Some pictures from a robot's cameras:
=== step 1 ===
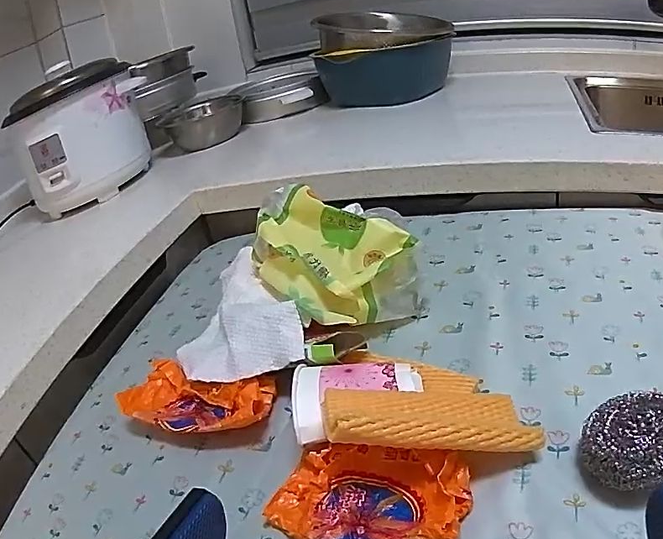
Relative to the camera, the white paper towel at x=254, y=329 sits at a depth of 42.3 centimetres.
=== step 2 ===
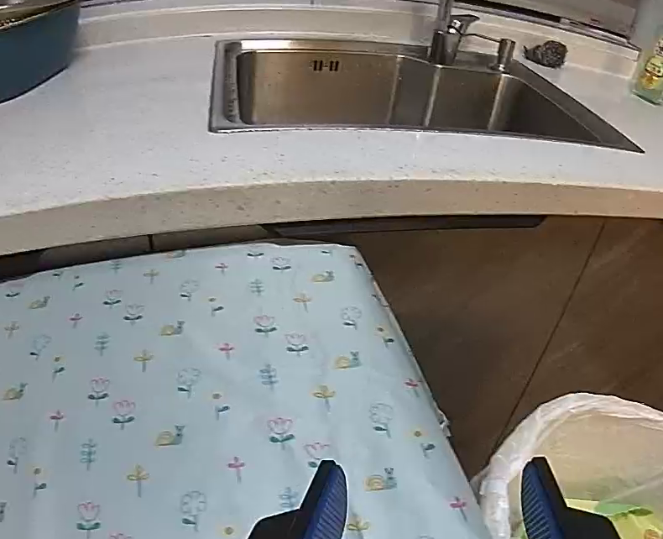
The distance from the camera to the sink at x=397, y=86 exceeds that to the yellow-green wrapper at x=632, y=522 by 54.5 centimetres.
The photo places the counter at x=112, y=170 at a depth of 44.5 centimetres.
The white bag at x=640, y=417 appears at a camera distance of 36.1 centimetres.
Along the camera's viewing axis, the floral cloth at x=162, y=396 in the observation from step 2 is 33.4 centimetres out.
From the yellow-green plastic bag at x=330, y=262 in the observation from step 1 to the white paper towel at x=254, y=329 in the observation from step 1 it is 9.3 centimetres.
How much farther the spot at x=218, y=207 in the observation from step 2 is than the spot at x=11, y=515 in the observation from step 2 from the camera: 18.6 centimetres.
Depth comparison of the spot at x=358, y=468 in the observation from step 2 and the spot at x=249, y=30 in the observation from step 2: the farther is the spot at x=249, y=30 in the observation from step 2.
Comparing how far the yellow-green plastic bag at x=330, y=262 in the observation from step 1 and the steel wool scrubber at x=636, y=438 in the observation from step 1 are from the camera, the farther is the yellow-green plastic bag.
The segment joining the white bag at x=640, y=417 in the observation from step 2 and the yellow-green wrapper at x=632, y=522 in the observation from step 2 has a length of 10.3 centimetres.
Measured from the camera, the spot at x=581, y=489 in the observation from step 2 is 41.6 centimetres away.
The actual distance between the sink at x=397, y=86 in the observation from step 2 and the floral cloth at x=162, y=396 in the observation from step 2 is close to 74.7 centimetres.
